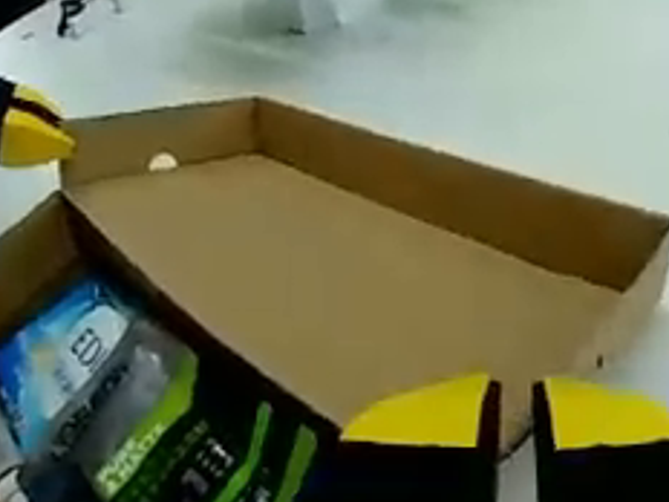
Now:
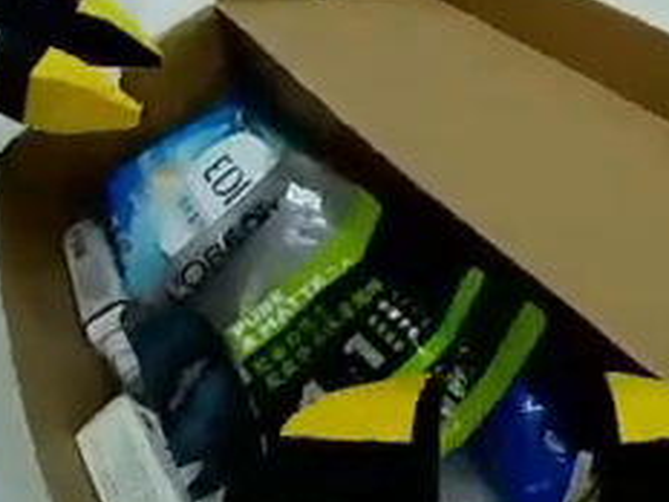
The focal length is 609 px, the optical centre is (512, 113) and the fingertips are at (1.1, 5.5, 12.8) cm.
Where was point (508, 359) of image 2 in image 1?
[294, 475]
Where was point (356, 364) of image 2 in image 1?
[188, 494]
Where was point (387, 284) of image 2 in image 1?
[211, 424]
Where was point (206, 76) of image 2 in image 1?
[59, 258]
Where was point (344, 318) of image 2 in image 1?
[180, 456]
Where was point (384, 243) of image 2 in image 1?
[203, 392]
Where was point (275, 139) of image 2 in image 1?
[125, 309]
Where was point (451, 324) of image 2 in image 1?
[254, 451]
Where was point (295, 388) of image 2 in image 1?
out of view
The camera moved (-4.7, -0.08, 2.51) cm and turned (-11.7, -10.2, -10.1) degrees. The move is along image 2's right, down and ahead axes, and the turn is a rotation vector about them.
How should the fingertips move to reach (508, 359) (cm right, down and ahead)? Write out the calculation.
Same point in image 1: (294, 475)
Lens distortion: too large to triangulate
Estimated depth ≈ 14.5 cm
Right of the camera ≈ -0.1 cm
Down from the camera ≈ 6.2 cm
From the fingertips = (right, down, depth) − fingertips = (-0.1, 6.2, 14.5) − (1.1, 5.5, 12.8) = (-1.2, 0.7, 1.7) cm
Between the fingers? no
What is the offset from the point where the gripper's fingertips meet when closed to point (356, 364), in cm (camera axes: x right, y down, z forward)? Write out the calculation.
Same point in image 1: (188, 494)
Lens distortion: too large to triangulate
Estimated depth ≈ 16.3 cm
Right of the camera ≈ -4.6 cm
Down from the camera ≈ 7.3 cm
From the fingertips = (right, down, depth) − fingertips = (-4.6, 7.3, 16.3) − (1.1, 5.5, 12.8) = (-5.7, 1.8, 3.5) cm
Between the fingers? no
